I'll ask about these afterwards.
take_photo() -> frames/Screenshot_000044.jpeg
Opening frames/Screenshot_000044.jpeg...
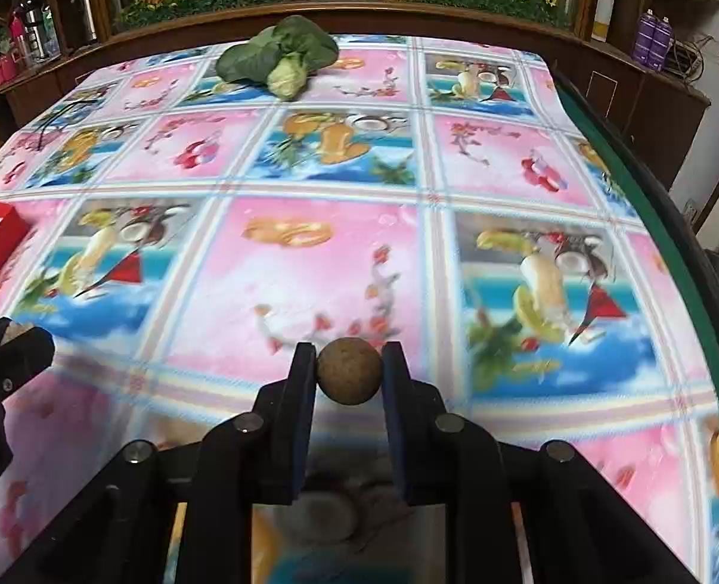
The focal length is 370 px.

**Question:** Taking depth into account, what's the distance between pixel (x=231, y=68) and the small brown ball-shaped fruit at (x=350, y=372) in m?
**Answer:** 0.399 m

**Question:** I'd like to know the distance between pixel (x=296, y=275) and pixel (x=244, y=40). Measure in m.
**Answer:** 1.191 m

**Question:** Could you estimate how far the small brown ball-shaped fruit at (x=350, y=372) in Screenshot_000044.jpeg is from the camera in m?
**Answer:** 0.104 m

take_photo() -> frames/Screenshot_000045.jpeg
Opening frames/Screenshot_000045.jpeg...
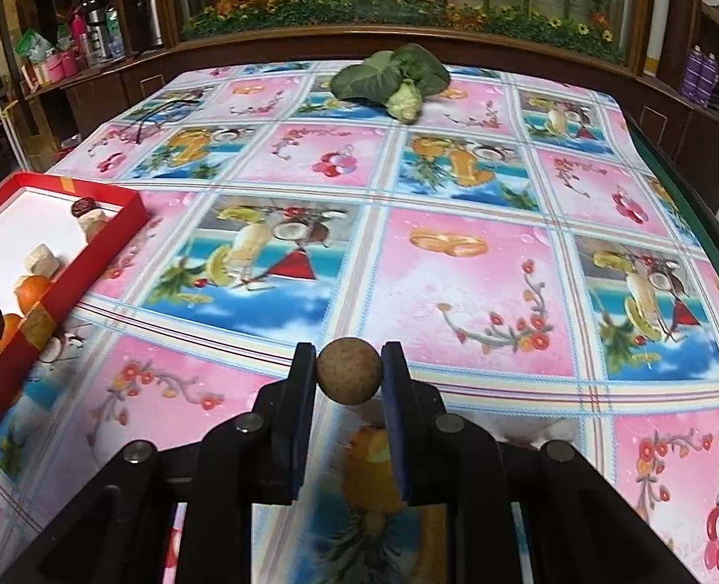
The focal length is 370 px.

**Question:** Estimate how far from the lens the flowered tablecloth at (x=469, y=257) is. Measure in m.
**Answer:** 0.237 m

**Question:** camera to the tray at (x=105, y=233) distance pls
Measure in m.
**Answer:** 0.225 m

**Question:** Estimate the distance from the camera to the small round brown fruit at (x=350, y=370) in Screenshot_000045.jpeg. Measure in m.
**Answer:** 0.105 m

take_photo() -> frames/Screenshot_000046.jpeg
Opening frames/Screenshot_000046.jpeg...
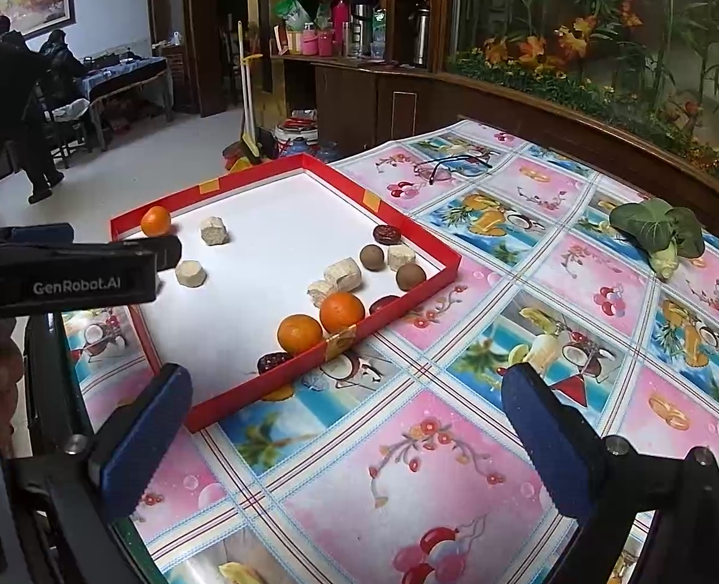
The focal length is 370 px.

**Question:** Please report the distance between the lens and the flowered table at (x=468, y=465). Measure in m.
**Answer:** 0.208 m

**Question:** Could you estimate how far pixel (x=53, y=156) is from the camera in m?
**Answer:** 2.519 m

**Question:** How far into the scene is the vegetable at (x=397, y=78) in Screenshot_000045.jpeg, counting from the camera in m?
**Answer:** 0.358 m

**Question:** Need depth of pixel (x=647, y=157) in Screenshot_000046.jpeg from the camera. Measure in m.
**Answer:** 0.863 m

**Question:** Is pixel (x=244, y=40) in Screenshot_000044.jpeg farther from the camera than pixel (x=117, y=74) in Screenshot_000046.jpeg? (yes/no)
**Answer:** no

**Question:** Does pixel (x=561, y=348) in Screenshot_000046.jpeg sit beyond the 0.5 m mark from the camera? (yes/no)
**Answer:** no

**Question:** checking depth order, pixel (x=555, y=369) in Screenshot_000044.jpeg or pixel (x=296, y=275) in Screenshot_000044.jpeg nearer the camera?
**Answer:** pixel (x=555, y=369) in Screenshot_000044.jpeg

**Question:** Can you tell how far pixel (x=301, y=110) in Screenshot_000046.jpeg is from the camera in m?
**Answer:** 1.969 m

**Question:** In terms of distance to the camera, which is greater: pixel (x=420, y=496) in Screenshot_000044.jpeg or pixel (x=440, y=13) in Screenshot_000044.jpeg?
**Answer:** pixel (x=440, y=13) in Screenshot_000044.jpeg

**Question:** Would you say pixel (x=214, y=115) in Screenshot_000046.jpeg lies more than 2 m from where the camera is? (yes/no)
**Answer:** yes

